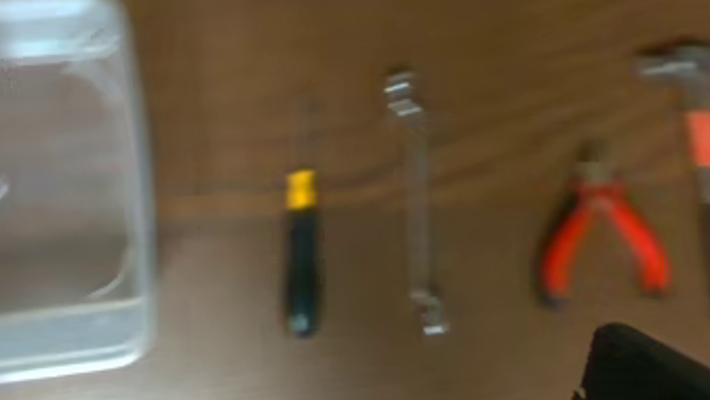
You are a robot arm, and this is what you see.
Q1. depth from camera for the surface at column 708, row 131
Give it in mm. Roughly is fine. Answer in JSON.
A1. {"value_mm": 478}

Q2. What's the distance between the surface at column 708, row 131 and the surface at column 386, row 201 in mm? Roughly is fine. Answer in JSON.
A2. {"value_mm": 216}

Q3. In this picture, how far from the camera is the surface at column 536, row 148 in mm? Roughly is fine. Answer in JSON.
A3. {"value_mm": 461}

